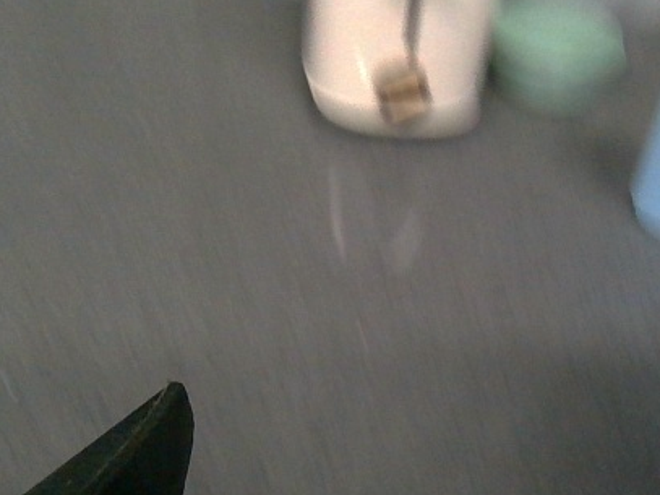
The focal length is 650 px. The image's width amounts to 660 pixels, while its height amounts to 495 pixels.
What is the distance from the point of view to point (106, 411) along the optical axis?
316 millimetres

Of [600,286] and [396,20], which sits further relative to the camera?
[396,20]

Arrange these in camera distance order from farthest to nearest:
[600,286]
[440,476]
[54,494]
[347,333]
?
[600,286] → [347,333] → [440,476] → [54,494]

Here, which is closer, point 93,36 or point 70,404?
point 70,404

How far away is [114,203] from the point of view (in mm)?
415

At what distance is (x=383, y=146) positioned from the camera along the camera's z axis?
1.547 ft

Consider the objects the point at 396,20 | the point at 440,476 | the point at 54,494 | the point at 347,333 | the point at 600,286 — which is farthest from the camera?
the point at 396,20

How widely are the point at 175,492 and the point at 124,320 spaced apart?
0.270 m

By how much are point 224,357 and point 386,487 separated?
0.107 metres

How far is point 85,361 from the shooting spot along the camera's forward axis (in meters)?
0.334

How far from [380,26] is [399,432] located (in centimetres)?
26.6

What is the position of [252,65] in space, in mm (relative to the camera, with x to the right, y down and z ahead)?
(-62, -146, 537)

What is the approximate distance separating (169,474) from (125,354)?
10.17 inches

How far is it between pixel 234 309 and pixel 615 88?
0.398 meters

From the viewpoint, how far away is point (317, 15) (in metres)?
0.459

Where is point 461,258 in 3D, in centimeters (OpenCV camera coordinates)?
(8.2, 0.7, 40.0)

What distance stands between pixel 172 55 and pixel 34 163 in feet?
0.513

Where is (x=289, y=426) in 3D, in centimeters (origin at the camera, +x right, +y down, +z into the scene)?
(-1.9, 8.7, 31.6)

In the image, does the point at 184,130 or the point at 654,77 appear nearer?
the point at 184,130

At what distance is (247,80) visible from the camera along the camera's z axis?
521 millimetres

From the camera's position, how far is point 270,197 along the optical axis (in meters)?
0.428

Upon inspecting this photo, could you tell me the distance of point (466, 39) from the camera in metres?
0.451

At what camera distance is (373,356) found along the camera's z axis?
346mm
